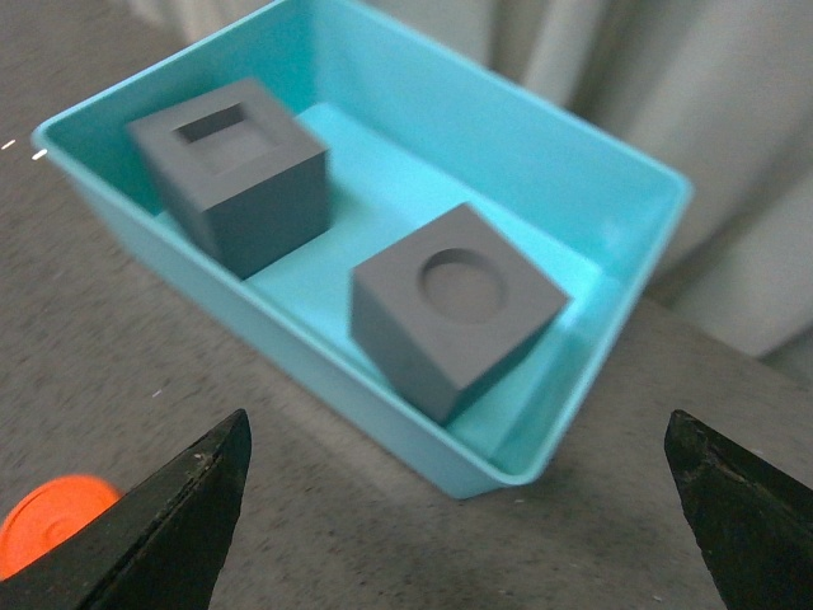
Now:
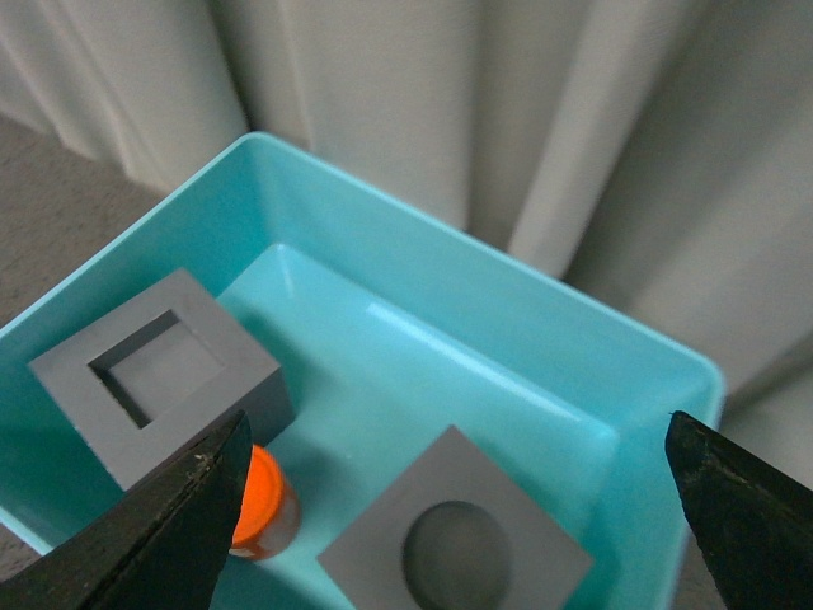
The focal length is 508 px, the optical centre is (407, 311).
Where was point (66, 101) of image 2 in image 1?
out of view
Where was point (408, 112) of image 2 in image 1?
out of view
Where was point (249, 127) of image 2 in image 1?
out of view
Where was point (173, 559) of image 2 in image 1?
on the gripper
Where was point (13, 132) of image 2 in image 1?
out of view
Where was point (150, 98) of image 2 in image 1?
out of view
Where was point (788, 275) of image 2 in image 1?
out of view
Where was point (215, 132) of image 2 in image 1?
out of view
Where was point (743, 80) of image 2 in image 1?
out of view
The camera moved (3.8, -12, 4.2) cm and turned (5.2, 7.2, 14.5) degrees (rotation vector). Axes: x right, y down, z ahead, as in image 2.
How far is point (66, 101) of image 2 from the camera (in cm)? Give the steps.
In image 1: out of view, so can't triangulate
Estimated depth ~ 40.1 cm
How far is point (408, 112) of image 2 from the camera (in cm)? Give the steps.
In image 1: out of view, so can't triangulate
Estimated depth ~ 24.5 cm
